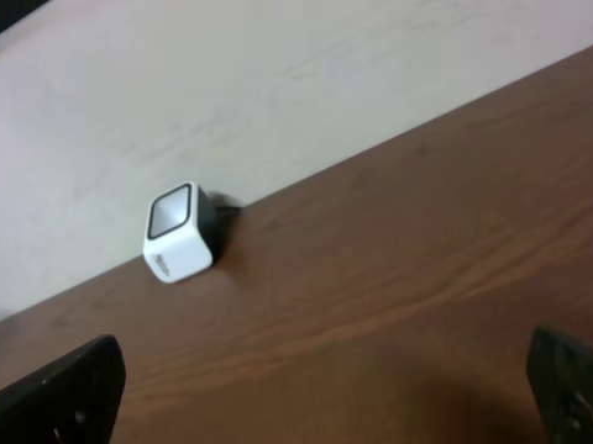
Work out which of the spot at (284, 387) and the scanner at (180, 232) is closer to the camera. the spot at (284, 387)
